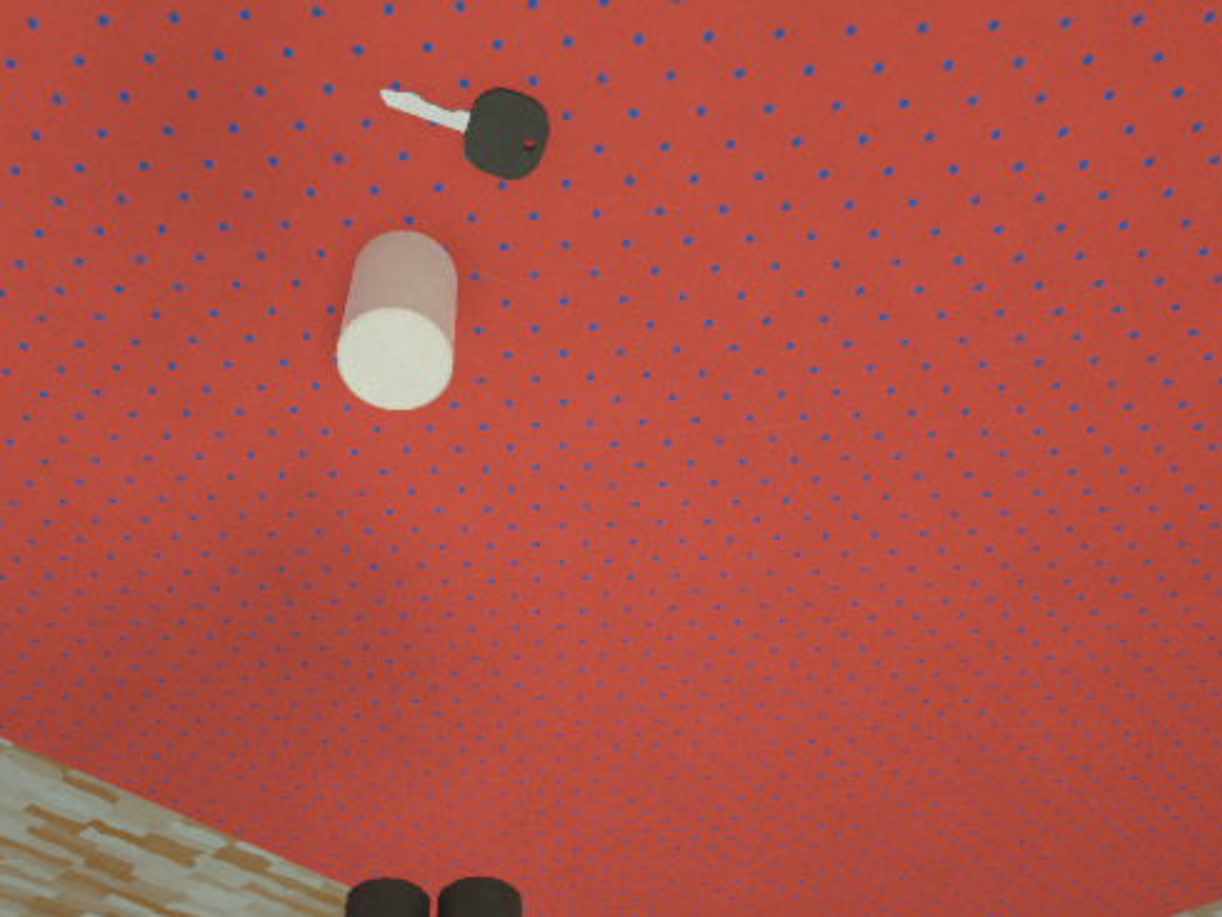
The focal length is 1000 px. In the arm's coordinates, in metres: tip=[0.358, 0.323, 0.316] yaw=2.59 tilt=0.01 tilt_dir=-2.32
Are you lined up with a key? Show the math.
Key: at (488, 128)
Where the gripper would land: (470, 108)
Error right in the image ≈ 0.006 m
Error up in the image ≈ -0.006 m
Image right, in the arm's axes = (cos(yaw), sin(yaw)) = (cos(2.59), sin(2.59)) = (-0.852, 0.524)
Image up, in the arm's axes = (-sin(yaw), cos(yaw)) = (-0.524, -0.852)
Move = error right × image right + error up × image up = 0.006 × (-0.852, 0.524) + (-0.006) × (-0.524, -0.852) = (-0.002, 0.008) m
Target = tip + move = (0.358, 0.323) + (-0.002, 0.008) = (0.356, 0.331) m
Distance to move = √((-0.002)² + 0.008²) = 0.008 m
Lined up (within 0.02 m)? 0.008 < 0.02, so yes
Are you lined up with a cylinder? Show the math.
Cylinder: at (398, 321)
Where the gripper would land: (470, 108)
Error right in the image ≈ -0.024 m
Error up in the image ≈ -0.045 m
Image right, in the arm's axes = (cos(yaw), sin(yaw)) = (cos(2.59), sin(2.59)) = (-0.852, 0.524)
Image up, in the arm's axes = (-sin(yaw), cos(yaw)) = (-0.524, -0.852)
Move = error right × image right + error up × image up = -0.024 × (-0.852, 0.524) + (-0.045) × (-0.524, -0.852) = (0.044, 0.026) m
Target = tip + move = (0.358, 0.323) + (0.044, 0.026) = (0.402, 0.349) m
Distance to move = √(0.044² + 0.026²) = 0.051 m
Lined up (within 0.02 m)? 0.051 ≥ 0.02, so no
